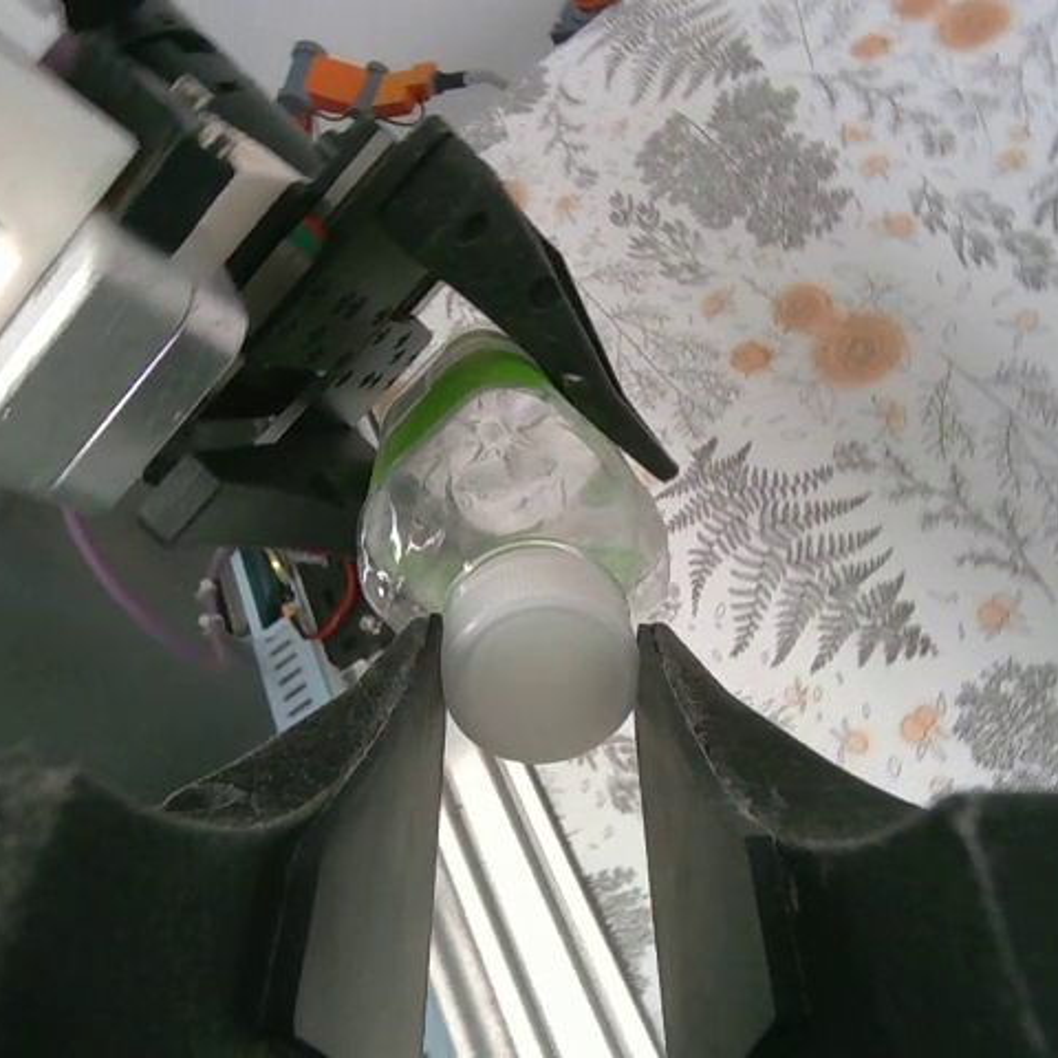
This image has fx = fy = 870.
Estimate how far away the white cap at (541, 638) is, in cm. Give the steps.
Real size ≈ 3.5 cm
Opposite edges: (541, 545), (541, 761)
Apparent size = 761 - 545 = 216 px
Distance from the camera = focal length · real size / apparent size = 870 · 3.5 / 216 = 14.1 cm
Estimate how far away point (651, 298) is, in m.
0.517
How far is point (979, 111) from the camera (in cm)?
47.2
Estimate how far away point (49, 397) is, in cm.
11.8
